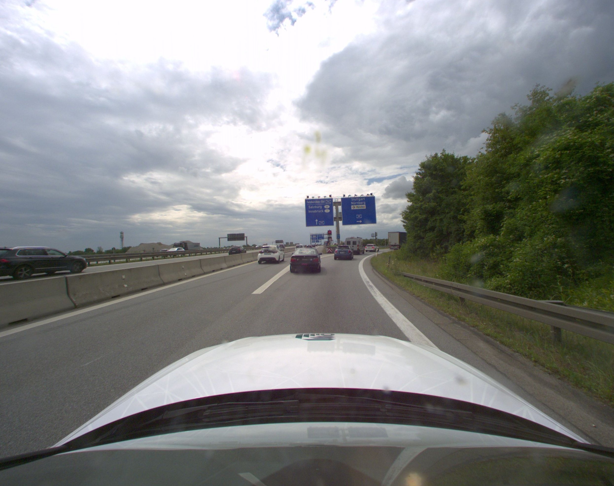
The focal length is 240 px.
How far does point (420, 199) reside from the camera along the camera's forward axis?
19.4 m

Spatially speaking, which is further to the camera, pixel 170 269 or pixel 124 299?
pixel 170 269

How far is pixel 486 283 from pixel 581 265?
2409 millimetres

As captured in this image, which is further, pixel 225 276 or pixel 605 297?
pixel 225 276

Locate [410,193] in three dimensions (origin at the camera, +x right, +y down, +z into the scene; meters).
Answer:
(9.17, -4.33, 20.99)

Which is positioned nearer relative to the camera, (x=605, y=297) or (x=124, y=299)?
(x=605, y=297)

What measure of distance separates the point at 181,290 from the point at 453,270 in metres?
11.0

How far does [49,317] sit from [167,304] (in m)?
2.28

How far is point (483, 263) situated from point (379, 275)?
411 centimetres

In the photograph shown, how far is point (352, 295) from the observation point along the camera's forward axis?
7.11m

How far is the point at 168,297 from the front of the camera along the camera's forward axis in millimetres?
7294

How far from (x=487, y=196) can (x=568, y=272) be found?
20.1 ft

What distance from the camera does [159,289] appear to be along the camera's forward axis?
877 cm

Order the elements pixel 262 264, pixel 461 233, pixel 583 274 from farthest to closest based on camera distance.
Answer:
pixel 262 264, pixel 461 233, pixel 583 274

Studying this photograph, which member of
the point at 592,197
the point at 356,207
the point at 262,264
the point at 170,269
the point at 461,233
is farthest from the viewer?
the point at 356,207

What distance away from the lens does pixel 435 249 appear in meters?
16.7

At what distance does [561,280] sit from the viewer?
6598 millimetres

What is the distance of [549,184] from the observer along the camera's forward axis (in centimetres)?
635

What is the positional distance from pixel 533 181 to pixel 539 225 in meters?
1.92

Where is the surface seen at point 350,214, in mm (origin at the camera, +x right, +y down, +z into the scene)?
(8849, -5817, 48603)

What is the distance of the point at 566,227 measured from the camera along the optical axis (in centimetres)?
656

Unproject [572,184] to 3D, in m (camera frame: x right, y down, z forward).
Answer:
(6.94, -1.49, 6.10)

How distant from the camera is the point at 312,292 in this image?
758cm
